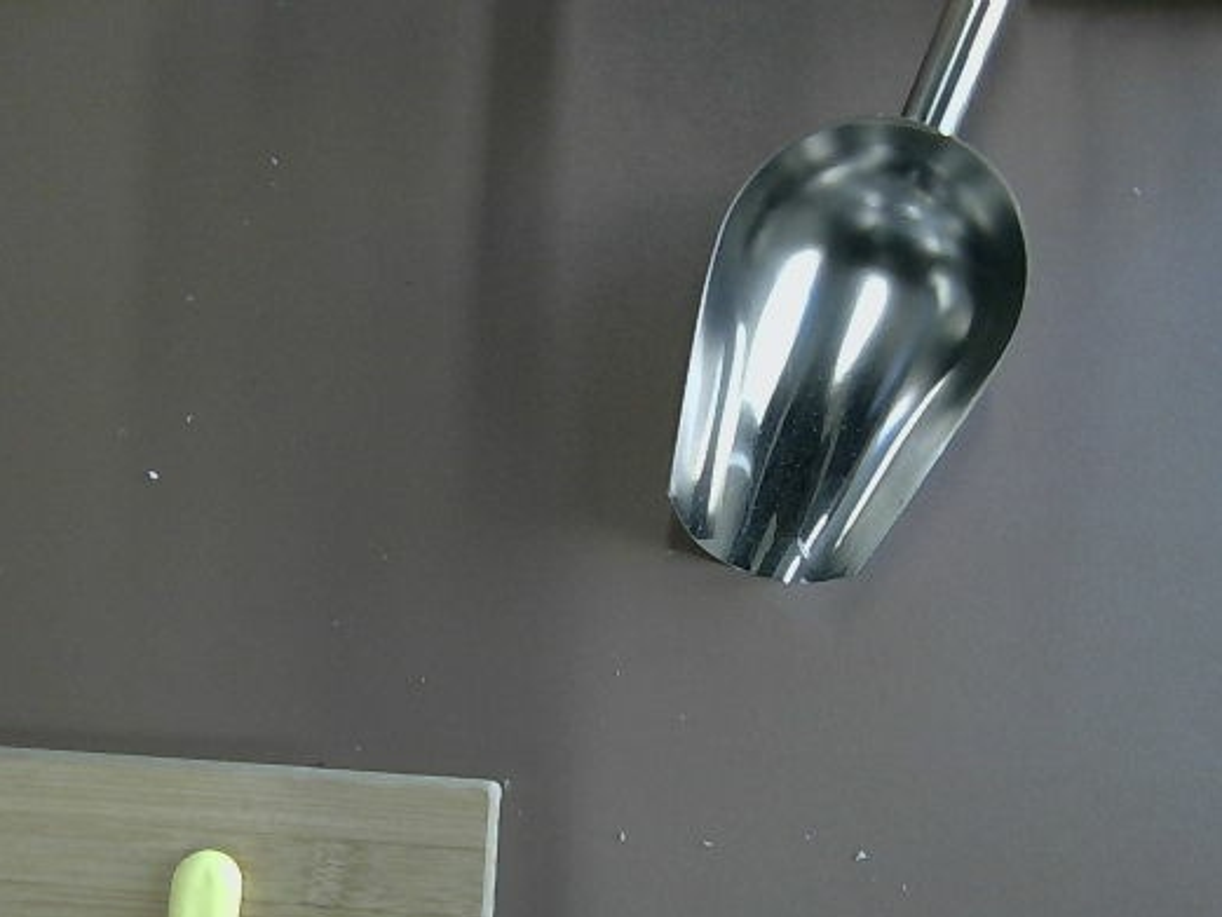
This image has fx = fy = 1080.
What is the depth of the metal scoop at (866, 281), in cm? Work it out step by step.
True size ≈ 16.5 cm
Edge pixels: (792, 580), (920, 68)
Apparent size = √((920 - 792)² + (580 - 68)²) = 528 px
Distance from the camera = focal length × true size / apparent size = 1080 × 16.5 / 528 = 33.8 cm
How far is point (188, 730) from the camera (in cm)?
37.7
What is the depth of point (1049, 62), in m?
0.376
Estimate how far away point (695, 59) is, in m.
0.381
